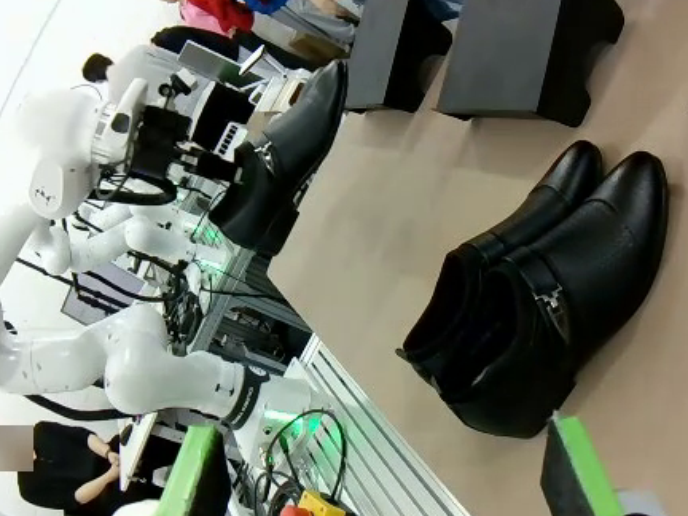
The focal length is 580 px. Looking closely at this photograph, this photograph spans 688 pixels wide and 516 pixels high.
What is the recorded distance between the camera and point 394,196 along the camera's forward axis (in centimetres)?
87.5

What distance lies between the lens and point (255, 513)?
1.036 metres

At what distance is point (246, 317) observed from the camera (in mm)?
2759

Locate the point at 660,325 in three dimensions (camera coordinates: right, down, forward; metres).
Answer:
(0.244, 0.051, 0.397)

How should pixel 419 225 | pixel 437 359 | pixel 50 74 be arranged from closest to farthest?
pixel 437 359, pixel 419 225, pixel 50 74

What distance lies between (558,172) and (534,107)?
0.084 m

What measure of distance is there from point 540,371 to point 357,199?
613 millimetres

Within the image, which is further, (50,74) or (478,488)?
(50,74)

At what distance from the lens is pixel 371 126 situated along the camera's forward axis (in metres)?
1.079

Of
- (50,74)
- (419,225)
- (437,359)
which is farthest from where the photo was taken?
(50,74)

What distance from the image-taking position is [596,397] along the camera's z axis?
0.421m

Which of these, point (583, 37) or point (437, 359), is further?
point (583, 37)

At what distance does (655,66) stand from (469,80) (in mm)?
240

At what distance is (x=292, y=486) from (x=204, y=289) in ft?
4.298

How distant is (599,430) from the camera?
1.323 feet

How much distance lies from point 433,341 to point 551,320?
0.378 ft

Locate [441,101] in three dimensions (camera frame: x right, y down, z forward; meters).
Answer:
(0.128, -0.208, 0.735)

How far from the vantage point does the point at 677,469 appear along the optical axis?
332mm

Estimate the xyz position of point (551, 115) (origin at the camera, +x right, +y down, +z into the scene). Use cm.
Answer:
(21.5, -15.0, 56.2)

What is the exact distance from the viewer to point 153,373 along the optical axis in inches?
36.82

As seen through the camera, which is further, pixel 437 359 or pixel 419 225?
pixel 419 225

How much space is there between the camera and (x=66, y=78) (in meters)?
3.397

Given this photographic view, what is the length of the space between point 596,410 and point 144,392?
0.751m
